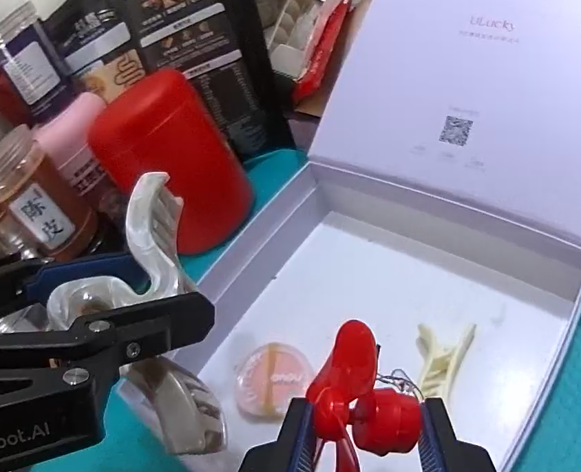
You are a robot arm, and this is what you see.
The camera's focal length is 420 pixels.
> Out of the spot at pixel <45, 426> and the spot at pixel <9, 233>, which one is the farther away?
The spot at pixel <9, 233>
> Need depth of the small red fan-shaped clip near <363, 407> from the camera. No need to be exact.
97 millimetres
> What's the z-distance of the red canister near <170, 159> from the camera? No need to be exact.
332 millimetres
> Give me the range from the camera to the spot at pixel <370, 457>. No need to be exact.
220 millimetres
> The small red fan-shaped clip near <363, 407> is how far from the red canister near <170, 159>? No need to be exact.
281 millimetres
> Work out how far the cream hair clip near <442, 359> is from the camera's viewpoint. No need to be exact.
230 millimetres
